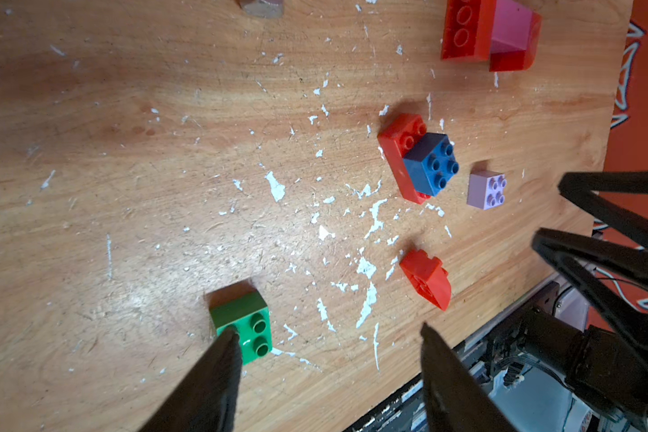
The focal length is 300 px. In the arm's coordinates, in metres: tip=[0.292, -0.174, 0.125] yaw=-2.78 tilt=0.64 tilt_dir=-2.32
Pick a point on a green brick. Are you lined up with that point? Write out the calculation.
Green brick: at (244, 312)
Where the gripper would land if lowered vertically: (225, 231)
Error right in the picture: about 0.004 m
Error up in the picture: about -0.045 m
Picture right, in the arm's axes = (cos(yaw), sin(yaw)) = (cos(-2.78), sin(-2.78)) = (-0.935, -0.354)
Picture up, in the arm's axes = (-sin(yaw), cos(yaw)) = (0.354, -0.935)
Move = error right * picture right + error up * picture up = 0.004 * (-0.935, -0.354) + (-0.045) * (0.354, -0.935) = (-0.020, 0.041) m
Goal = tip + move = (0.292, -0.174) + (-0.020, 0.041) = (0.272, -0.133) m
Length of the move = sqrt((-0.020)^2 + 0.041^2) = 0.046 m
Lined up (within 0.02 m)? 0.046 >= 0.02, so no
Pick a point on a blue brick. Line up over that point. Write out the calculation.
Blue brick: at (429, 160)
Where the gripper would land if lowered vertically: (225, 231)
Error right in the picture: about 0.139 m
Error up in the picture: about 0.032 m
Picture right, in the arm's axes = (cos(yaw), sin(yaw)) = (cos(-2.78), sin(-2.78)) = (-0.935, -0.354)
Picture up, in the arm's axes = (-sin(yaw), cos(yaw)) = (0.354, -0.935)
Move = error right * picture right + error up * picture up = 0.139 * (-0.935, -0.354) + 0.032 * (0.354, -0.935) = (-0.119, -0.079) m
Goal = tip + move = (0.292, -0.174) + (-0.119, -0.079) = (0.173, -0.253) m
Length of the move = sqrt((-0.119)^2 + (-0.079)^2) = 0.143 m
Lined up before the move (within 0.02 m)? 0.143 >= 0.02, so no
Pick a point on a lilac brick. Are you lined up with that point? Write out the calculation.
Lilac brick: at (487, 183)
Where the gripper would land if lowered vertically: (225, 231)
Error right in the picture: about 0.252 m
Error up in the picture: about -0.003 m
Picture right, in the arm's axes = (cos(yaw), sin(yaw)) = (cos(-2.78), sin(-2.78)) = (-0.935, -0.354)
Picture up, in the arm's axes = (-sin(yaw), cos(yaw)) = (0.354, -0.935)
Move = error right * picture right + error up * picture up = 0.252 * (-0.935, -0.354) + (-0.003) * (0.354, -0.935) = (-0.237, -0.086) m
Goal = tip + move = (0.292, -0.174) + (-0.237, -0.086) = (0.055, -0.260) m
Length of the move = sqrt((-0.237)^2 + (-0.086)^2) = 0.252 m
Lined up (within 0.02 m)? 0.252 >= 0.02, so no
